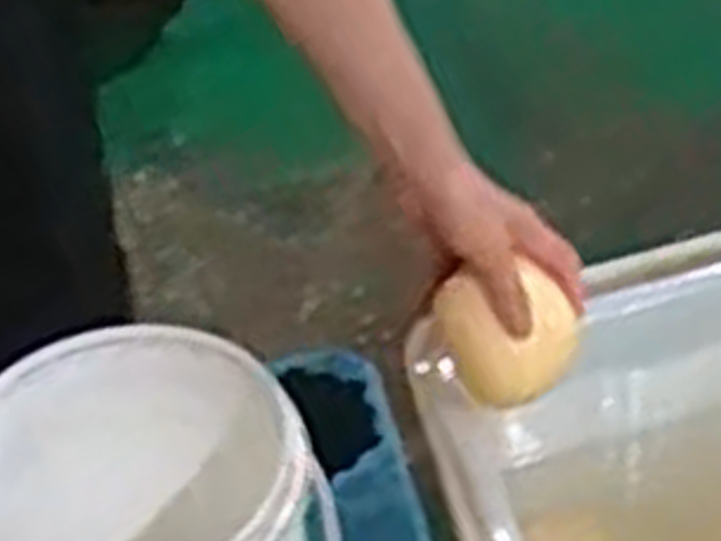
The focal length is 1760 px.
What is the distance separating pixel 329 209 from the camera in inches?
78.58

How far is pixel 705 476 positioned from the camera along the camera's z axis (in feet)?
4.438

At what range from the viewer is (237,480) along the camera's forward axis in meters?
1.453

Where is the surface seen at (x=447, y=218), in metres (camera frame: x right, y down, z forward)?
(0.055, -0.033, 1.133)

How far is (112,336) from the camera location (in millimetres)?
1374

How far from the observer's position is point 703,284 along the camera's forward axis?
4.267 ft

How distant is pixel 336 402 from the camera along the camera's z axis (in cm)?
162.6

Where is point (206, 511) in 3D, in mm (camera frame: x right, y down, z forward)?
(-129, 201, 1460)

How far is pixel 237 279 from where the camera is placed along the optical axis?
199.2cm

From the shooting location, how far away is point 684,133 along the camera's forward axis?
1.991m

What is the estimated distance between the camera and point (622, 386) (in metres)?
1.323

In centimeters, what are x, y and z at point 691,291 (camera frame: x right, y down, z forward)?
(23.8, 1.6, 130.0)

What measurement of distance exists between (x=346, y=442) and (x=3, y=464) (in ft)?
1.082
